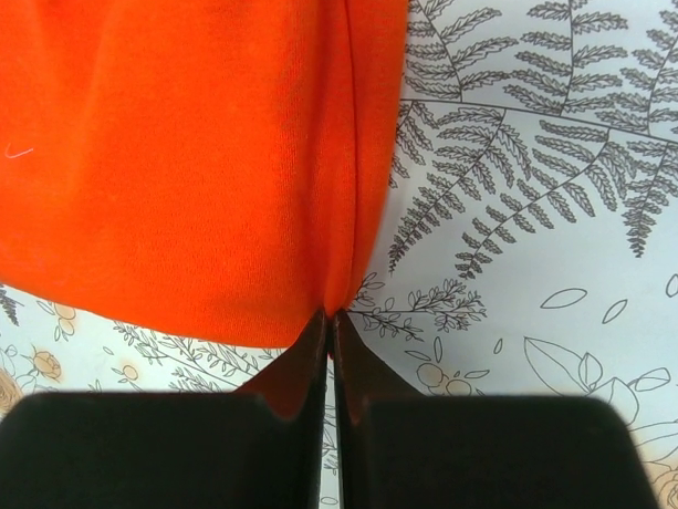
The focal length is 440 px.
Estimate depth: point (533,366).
0.134 m
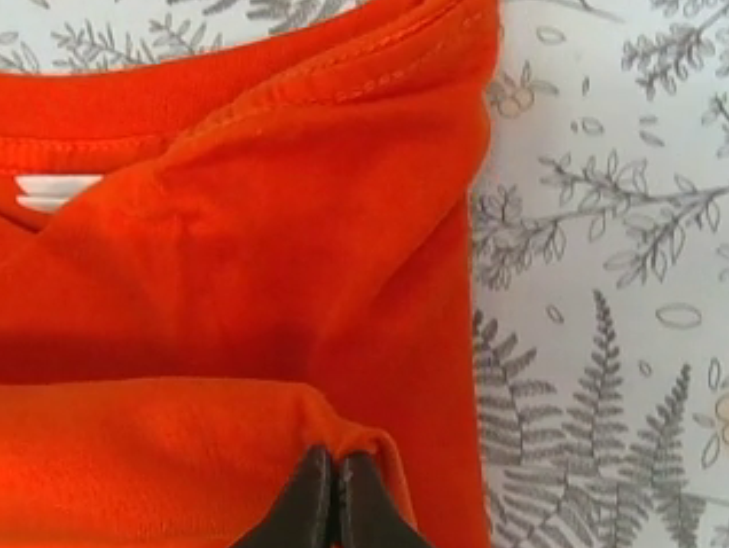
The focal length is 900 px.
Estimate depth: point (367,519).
0.107 m
